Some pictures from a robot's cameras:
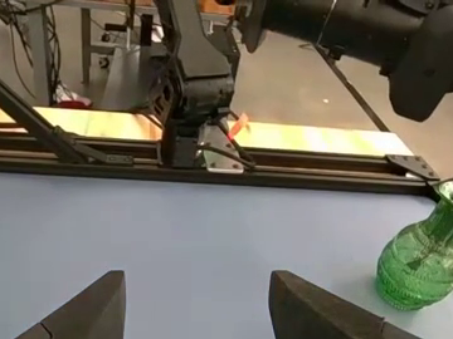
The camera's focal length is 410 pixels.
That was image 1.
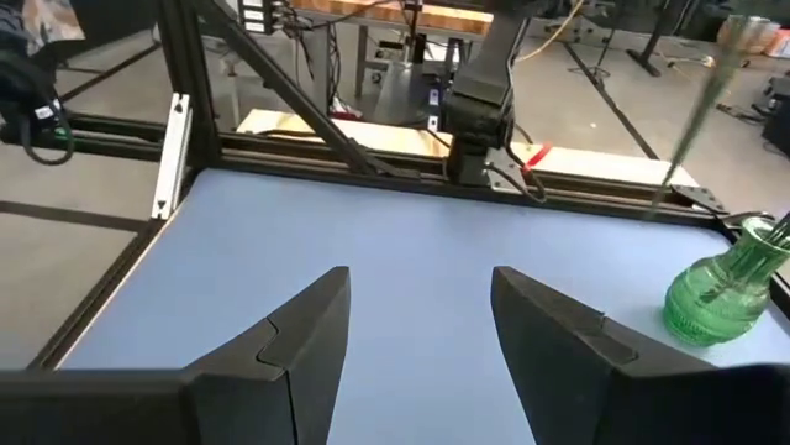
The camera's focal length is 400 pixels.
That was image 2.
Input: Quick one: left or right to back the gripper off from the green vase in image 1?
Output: Left.
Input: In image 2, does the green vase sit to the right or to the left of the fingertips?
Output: Right.
